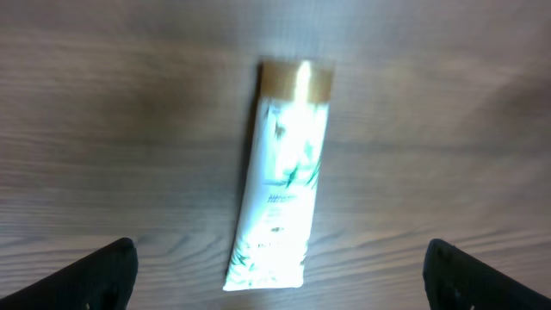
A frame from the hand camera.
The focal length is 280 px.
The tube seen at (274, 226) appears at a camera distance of 212 mm.
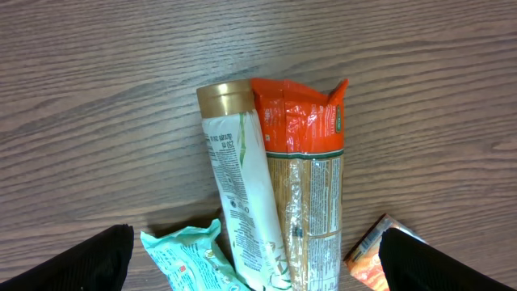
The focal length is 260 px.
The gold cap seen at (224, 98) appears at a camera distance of 206 mm.
